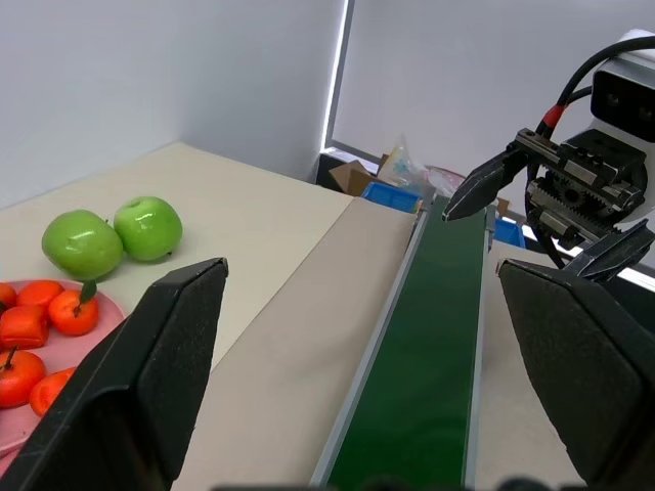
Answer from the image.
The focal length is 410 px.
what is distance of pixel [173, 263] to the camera 48.3cm
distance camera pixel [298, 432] 32.7cm
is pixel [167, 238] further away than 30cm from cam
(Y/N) Y
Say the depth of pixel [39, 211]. 52.5cm
